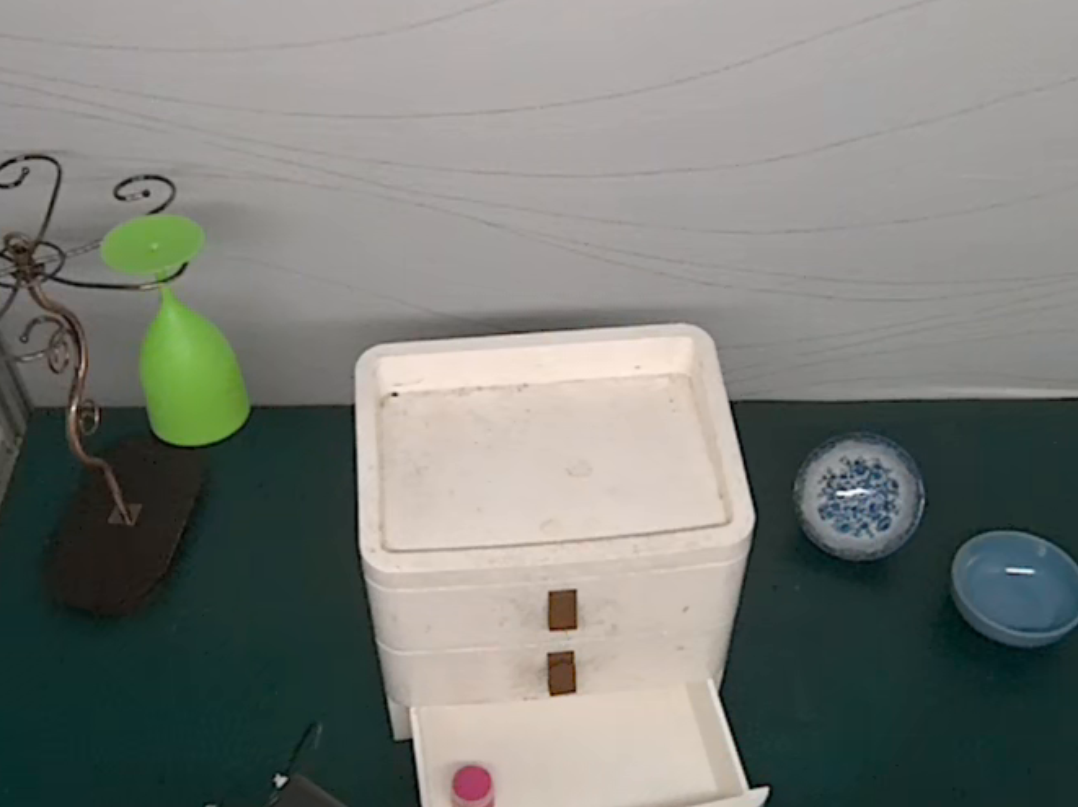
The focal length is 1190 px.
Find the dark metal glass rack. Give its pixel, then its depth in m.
(105, 555), 1.101 m
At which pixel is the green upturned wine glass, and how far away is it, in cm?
(191, 390), 94.5 cm
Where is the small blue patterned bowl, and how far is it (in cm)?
(861, 498), 114.3 cm
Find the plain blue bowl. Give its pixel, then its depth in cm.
(1024, 589), 107.6 cm
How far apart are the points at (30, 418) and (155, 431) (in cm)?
34.3
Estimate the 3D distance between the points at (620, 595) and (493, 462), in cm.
13.7
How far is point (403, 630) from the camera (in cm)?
84.9
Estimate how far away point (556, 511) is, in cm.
84.2
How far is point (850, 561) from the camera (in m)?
1.115
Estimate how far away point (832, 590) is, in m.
1.101
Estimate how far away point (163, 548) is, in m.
1.101
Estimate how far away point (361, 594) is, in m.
0.839
